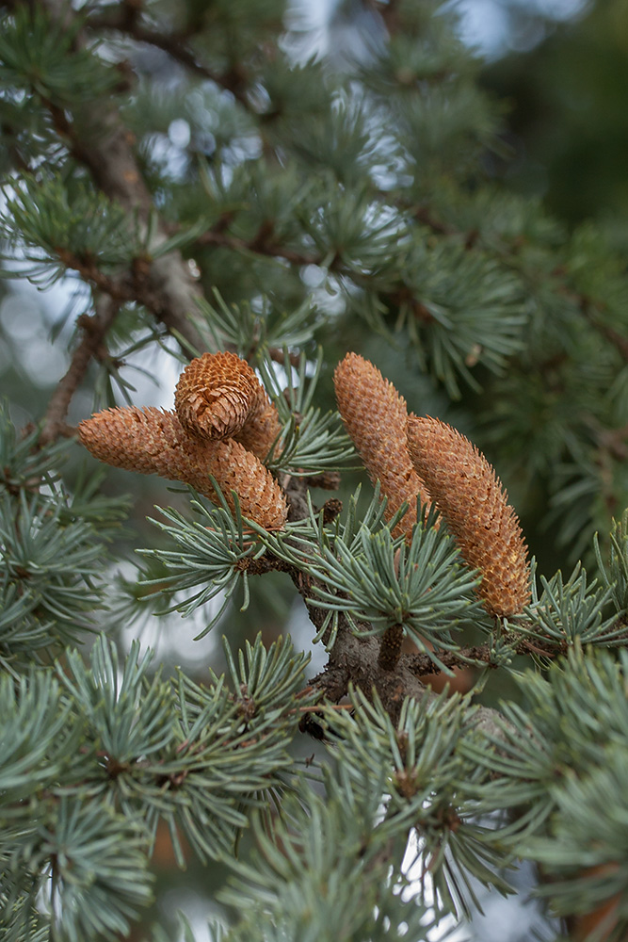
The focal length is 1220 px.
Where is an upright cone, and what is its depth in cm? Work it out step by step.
Position in the image: (474, 511)
Opposite edges: (425, 417), (523, 608)
Span in the image = sqrt((523 - 425)**2 + (608 - 417)**2) = 215 px
Actual span ~ 4.5 cm
Depth = focal length * actual span / span in the image = 1220 * 4.5 / 215 = 25.5 cm
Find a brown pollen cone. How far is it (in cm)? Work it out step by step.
Position in the image: (184, 459)
Opposite edges: (86, 419), (285, 502)
Span in the image = sqrt((285 - 86)**2 + (502 - 419)**2) = 216 px
Actual span ~ 4.8 cm
Depth = focal length * actual span / span in the image = 1220 * 4.8 / 216 = 27.1 cm
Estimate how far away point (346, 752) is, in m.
0.235
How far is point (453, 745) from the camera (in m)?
0.239
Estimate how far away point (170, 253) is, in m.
0.366
